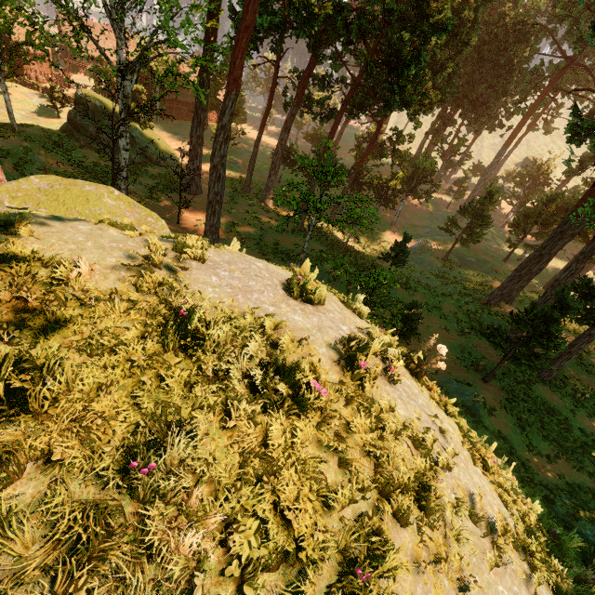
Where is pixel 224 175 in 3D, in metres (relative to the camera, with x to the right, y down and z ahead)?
(-4.31, -7.22, 17.58)

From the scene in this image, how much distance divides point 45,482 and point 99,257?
2595 millimetres

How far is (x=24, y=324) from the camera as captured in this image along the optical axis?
2.68 meters

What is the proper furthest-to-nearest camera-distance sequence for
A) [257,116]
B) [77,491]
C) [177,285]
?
[257,116]
[177,285]
[77,491]

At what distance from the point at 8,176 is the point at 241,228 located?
599 inches

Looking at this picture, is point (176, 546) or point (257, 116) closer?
point (176, 546)

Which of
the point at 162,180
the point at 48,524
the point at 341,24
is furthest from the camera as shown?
the point at 162,180

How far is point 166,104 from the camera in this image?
47.3 metres

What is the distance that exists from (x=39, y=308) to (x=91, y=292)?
1.46ft

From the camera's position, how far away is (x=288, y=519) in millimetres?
2340

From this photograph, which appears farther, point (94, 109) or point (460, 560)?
point (94, 109)

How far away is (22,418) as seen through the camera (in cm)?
213

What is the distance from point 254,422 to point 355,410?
130cm

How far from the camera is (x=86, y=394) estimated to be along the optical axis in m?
2.42

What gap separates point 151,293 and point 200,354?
109 centimetres

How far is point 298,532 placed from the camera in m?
2.21

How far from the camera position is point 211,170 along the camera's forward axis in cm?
1727

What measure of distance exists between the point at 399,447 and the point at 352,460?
76 cm

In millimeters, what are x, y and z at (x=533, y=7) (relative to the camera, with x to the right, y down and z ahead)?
(32282, -39668, 40750)

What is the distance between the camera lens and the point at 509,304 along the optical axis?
958 inches

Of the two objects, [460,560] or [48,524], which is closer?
[48,524]

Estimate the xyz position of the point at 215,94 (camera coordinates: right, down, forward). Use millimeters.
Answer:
(-12748, -31473, 46094)

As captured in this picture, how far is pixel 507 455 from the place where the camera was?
1217 cm
